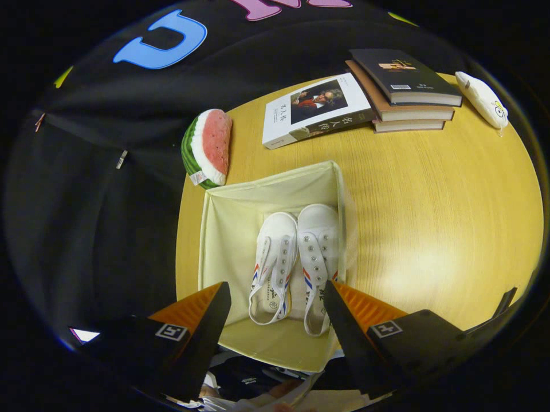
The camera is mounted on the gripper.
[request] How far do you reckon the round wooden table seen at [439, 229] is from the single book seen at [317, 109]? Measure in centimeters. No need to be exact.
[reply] 36cm
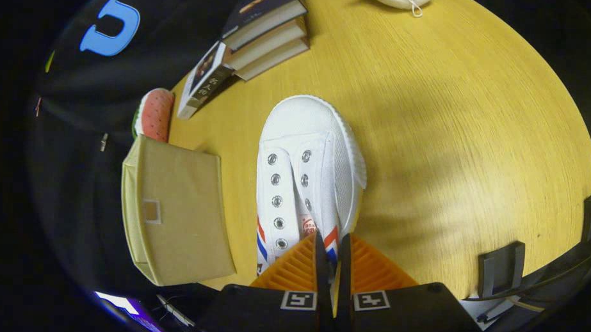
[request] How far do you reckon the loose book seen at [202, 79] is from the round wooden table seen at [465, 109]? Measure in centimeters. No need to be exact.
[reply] 51cm
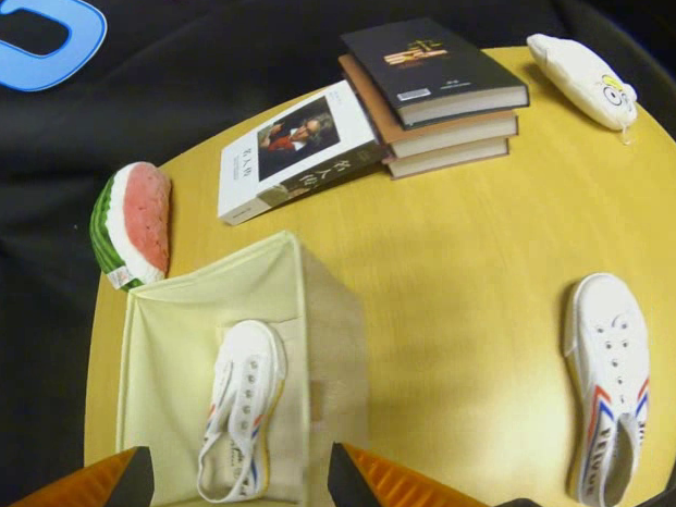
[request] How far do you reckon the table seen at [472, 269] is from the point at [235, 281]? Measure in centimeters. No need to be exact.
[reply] 25cm
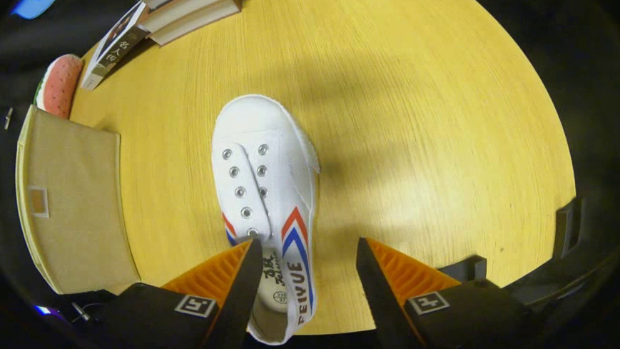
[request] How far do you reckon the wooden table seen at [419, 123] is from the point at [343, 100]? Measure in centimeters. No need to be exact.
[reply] 8cm
